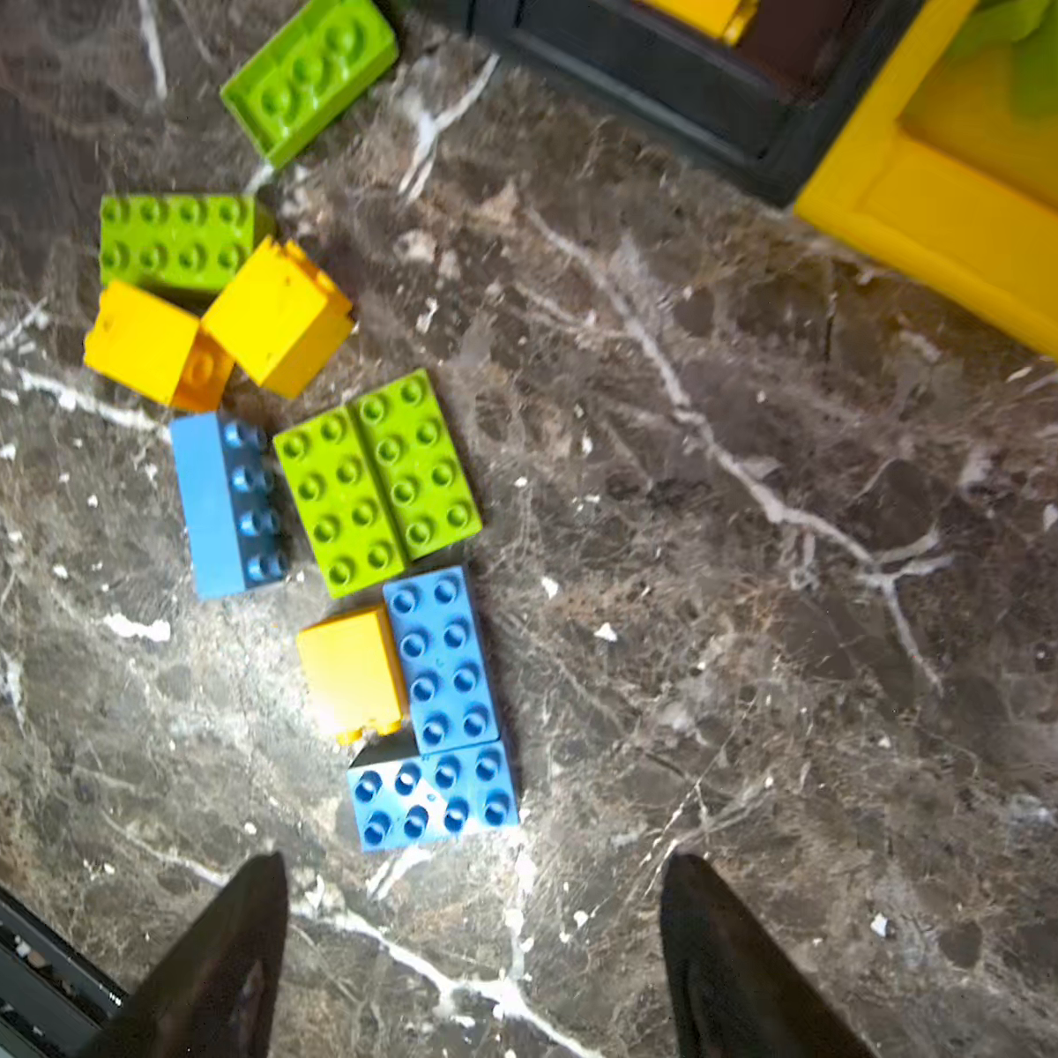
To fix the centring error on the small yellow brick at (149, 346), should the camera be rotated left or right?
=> Left
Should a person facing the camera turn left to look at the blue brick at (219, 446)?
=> No
